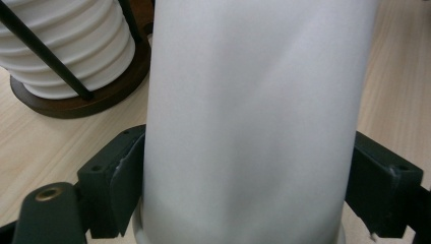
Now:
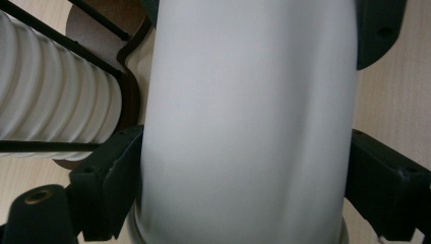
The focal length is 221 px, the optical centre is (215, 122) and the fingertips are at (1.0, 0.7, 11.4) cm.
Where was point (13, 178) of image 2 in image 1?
out of view
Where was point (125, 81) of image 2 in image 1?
[142, 49]
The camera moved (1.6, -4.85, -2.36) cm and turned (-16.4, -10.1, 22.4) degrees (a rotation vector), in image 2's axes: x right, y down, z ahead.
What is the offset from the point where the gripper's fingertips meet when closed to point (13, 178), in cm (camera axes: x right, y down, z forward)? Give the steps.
In image 1: out of view, so can't triangulate
Estimated depth ~ 23.2 cm
Right of the camera ~ -21.4 cm
Down from the camera ~ 5.9 cm
From the fingertips = (right, down, depth) - fingertips = (-21.4, 5.9, 23.2) - (1.0, 0.7, 11.4) = (-22.4, 5.2, 11.8) cm
Between the fingers? no
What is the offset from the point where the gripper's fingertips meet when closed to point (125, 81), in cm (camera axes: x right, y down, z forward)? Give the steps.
In image 1: (142, 49)
Lens distortion: small
Corrected for the turn = (142, 49) rotated by (16.4, 10.1, -22.4) degrees = (140, 8)
Parallax in y = 8 - 81 = -73 px
Pixels from centre = 8 - 122 = -114 px
Depth = (focal length * move down - pixels from centre * move ahead) / parallax = (221 * (-4.85) - (-114) * (-2.36)) / (-73) = (-1071.85 - 269.04) / (-73) = -1340.89 / (-73) = 18.4 cm
Right of the camera = (x - centre x) * depth / focal length = (125 - 215) * 18.4 / 221 = -7.5 cm
Down from the camera = (y - centre y) * depth / focal length = (81 - 122) * 18.4 / 221 = -3.4 cm
From the fingertips = (right, down, depth) - fingertips = (-7.5, -3.4, 18.4) - (1.0, 0.7, 11.4) = (-8.5, -4.1, 7.0) cm
Between the fingers? no
